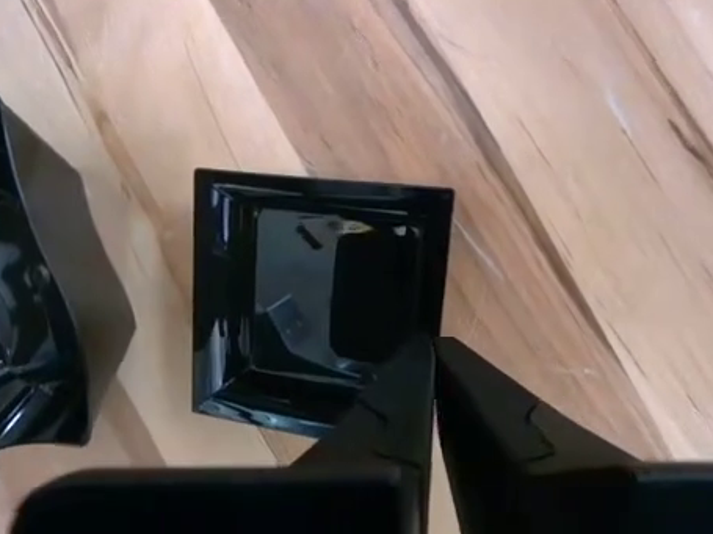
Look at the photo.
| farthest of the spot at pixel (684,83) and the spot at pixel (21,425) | The spot at pixel (21,425). |
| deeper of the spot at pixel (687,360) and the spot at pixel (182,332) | The spot at pixel (182,332). |
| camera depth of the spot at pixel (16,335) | 17 centimeters. |
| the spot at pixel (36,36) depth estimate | 15 centimeters. |
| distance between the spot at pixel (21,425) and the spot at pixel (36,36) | 11 centimeters. |
